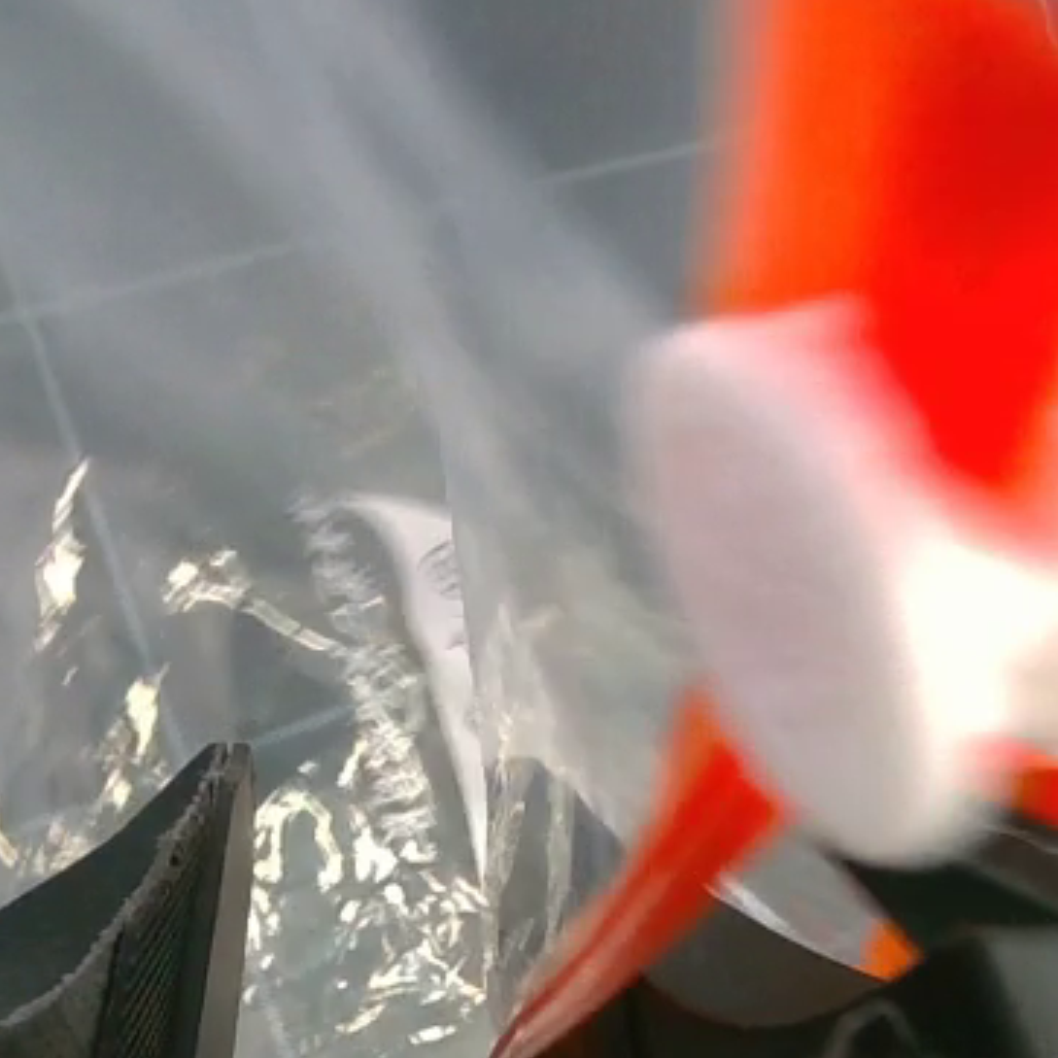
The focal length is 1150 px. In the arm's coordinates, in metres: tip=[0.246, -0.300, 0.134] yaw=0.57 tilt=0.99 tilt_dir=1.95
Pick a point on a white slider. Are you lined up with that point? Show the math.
White slider: pixel (881, 689)
Going straight down, the gripper lands at: (223, 766)
Offset right in the picture ≈ 0.013 m
Offset up in the picture ≈ 0.009 m
Picture right, in the arm's axes = (cos(yaw), sin(yaw)) = (cos(0.57), sin(0.57)) = (0.842, 0.540)
Picture up, in the arm's axes = (-sin(yaw), cos(yaw)) = (-0.540, 0.842)
Move = offset right × picture right + offset up × picture up = 0.013 × (0.842, 0.540) + 0.009 × (-0.540, 0.842) = (0.006, 0.015) m
Goal = tip + move = (0.246, -0.300) + (0.006, 0.015) = (0.252, -0.285) m
Distance to move = √(0.006² + 0.015²) = 0.016 m
Lined up (within 0.02 m)? 0.016 < 0.02, so yes
